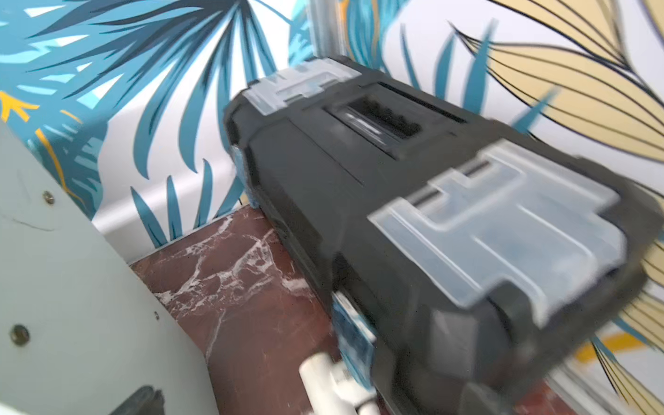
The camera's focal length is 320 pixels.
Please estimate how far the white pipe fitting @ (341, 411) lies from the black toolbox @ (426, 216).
Around 0.182 m
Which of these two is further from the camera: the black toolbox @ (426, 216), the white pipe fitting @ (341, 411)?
The white pipe fitting
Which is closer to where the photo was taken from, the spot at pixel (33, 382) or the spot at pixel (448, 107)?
The spot at pixel (33, 382)
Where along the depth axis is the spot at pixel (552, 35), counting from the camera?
Around 0.250 m
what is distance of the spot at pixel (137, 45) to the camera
Around 0.382 m
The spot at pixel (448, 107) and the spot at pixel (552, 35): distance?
Around 0.086 m
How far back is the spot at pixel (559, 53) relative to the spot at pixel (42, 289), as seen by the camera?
Around 0.119 m
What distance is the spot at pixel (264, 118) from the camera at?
Around 0.352 m
